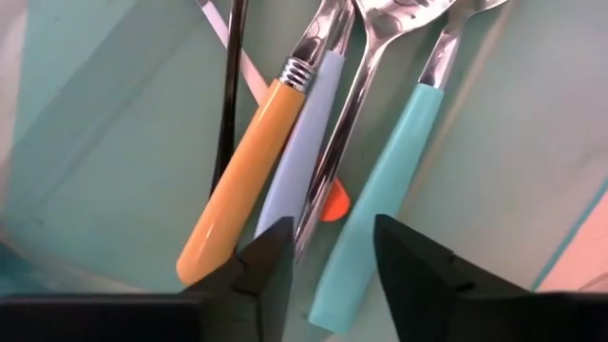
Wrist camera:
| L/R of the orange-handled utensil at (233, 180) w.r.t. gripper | Left. |
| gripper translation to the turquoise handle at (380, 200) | 0.8 inches to the right, then 0.1 inches up, then 0.7 inches forward. |
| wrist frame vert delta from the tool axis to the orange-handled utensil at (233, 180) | 0.6 inches up. |
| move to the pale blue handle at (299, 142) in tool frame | 0.5 inches to the left, then 1.0 inches up, then 0.7 inches forward. |
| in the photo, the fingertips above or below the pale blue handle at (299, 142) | Below. |
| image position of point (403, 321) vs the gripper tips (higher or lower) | Lower. |
